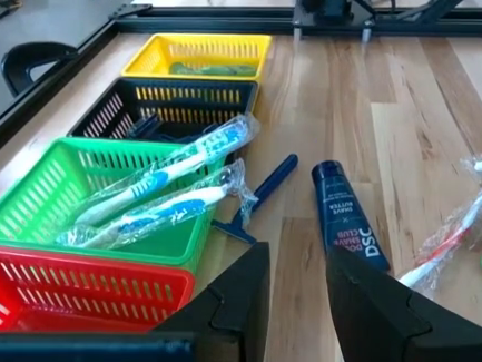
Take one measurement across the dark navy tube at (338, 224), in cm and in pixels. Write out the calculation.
True size ≈ 3.6 cm
Edge pixels: (322, 232), (363, 212)
Size in the image = √((363 - 322)² + (232 - 212)²) = 46 px
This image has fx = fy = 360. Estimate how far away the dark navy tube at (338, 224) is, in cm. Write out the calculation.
Distance from the camera = focal length × true size / size in the image = 360 × 3.6 / 46 = 28.2 cm
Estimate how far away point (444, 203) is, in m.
0.313
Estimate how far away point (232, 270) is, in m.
0.086
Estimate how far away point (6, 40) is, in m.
2.918
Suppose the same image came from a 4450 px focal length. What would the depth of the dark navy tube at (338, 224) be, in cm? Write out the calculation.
Distance from the camera = focal length × true size / size in the image = 4450 × 3.6 / 46 = 348.3 cm
